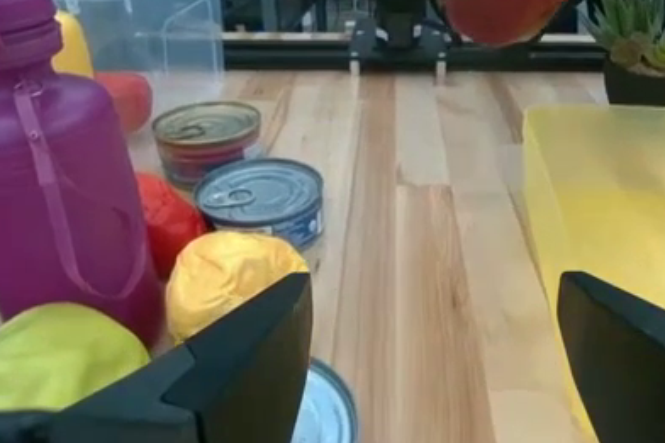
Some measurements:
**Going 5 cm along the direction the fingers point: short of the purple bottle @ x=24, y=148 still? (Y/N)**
Y

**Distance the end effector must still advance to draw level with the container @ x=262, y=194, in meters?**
0.247 m

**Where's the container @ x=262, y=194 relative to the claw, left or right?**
Left

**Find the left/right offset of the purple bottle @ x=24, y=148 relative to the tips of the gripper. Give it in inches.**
Left: 5.9 in

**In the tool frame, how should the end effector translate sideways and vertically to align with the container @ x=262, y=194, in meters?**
Left: 0.100 m and down: 0.073 m

